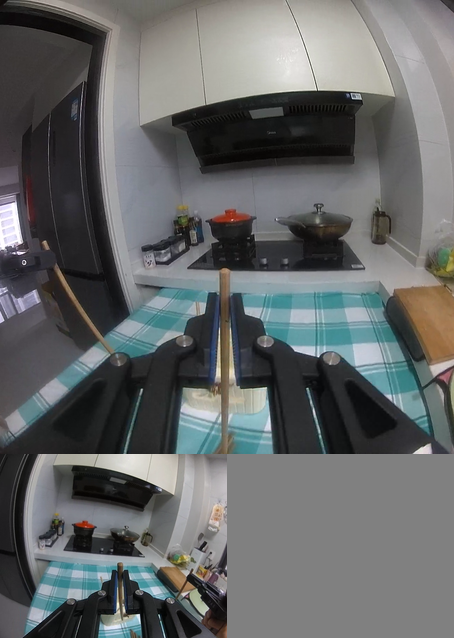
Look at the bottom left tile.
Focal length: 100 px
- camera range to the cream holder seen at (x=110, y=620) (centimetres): 30.8
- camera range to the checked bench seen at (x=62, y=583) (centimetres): 51.2
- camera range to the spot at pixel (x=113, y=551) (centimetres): 93.7
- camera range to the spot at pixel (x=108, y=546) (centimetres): 103.4
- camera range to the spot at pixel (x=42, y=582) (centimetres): 45.5
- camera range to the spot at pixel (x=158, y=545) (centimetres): 112.4
